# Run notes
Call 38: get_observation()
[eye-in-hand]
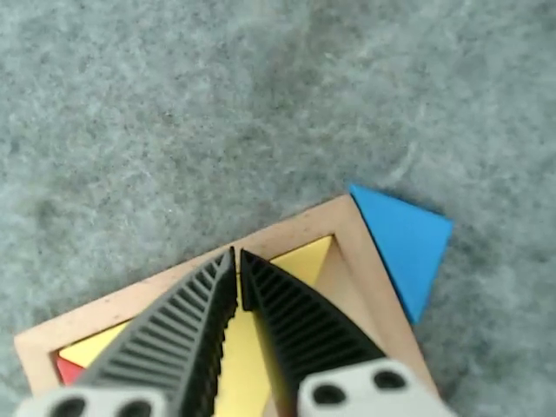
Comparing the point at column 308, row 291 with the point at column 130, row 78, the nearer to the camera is the point at column 308, row 291.
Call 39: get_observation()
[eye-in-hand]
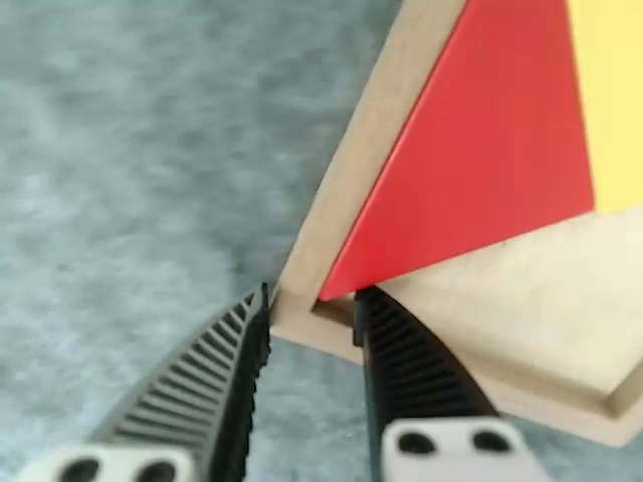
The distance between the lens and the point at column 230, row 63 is 9.4 centimetres.
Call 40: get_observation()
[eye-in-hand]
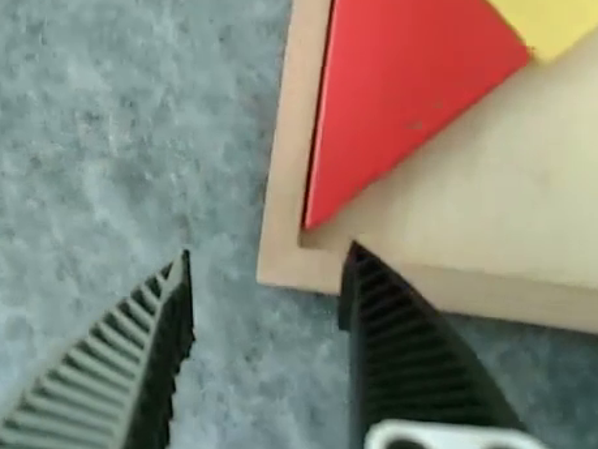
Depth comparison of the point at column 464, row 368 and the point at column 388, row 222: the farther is the point at column 388, row 222.
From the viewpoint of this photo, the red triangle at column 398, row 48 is 14.5 centimetres away.
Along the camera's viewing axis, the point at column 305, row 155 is 14.9 centimetres out.
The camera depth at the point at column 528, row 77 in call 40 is 15.1 centimetres.
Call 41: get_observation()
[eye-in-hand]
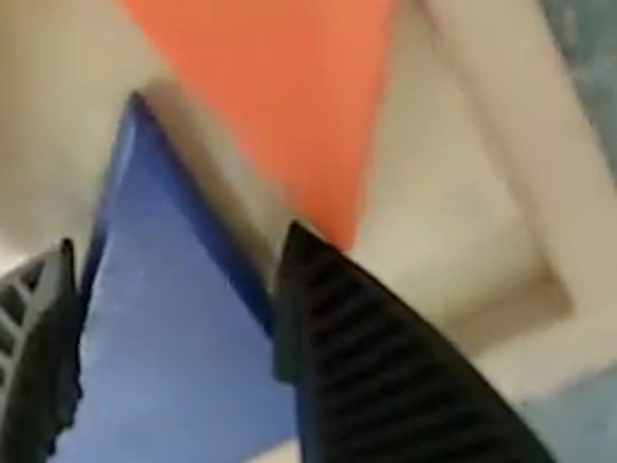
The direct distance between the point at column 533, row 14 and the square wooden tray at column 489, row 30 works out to 0.5 centimetres.
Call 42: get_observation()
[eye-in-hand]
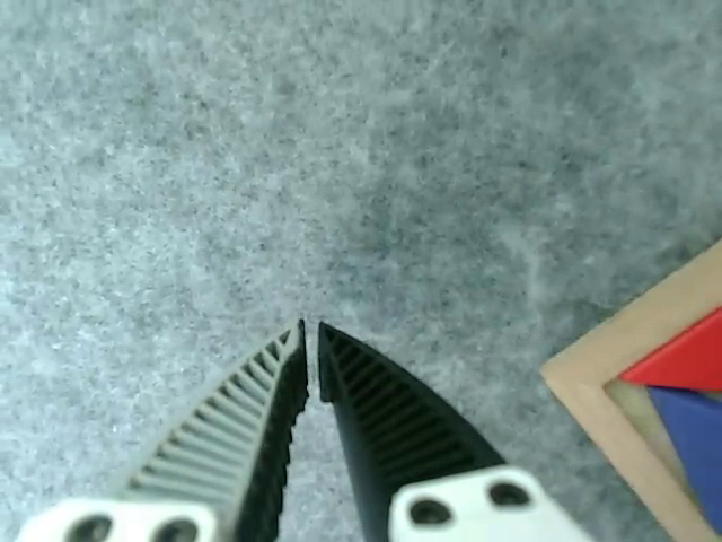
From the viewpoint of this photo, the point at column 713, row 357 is 12.5 centimetres away.
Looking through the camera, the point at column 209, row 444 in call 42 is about 8.7 centimetres away.
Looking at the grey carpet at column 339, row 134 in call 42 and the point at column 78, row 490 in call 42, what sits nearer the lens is the grey carpet at column 339, row 134 in call 42.
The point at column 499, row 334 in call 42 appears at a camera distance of 13.7 centimetres.
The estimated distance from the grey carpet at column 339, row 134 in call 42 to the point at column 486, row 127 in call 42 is 3.7 centimetres.
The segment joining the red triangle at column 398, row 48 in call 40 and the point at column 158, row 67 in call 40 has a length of 6.6 centimetres.
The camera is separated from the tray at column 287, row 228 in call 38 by 12.0 centimetres.
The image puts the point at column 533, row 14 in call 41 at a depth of 11.1 centimetres.
